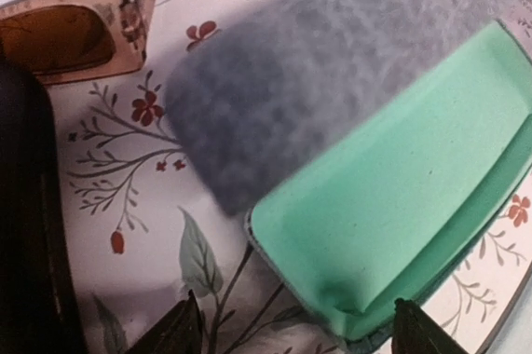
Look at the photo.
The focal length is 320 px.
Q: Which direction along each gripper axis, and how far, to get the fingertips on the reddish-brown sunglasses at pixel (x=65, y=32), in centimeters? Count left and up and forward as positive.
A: [7.5, 9.0, 2.6]
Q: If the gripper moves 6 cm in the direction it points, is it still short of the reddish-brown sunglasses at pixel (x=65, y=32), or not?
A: no
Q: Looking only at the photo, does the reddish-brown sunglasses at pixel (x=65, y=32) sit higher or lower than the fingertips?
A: higher
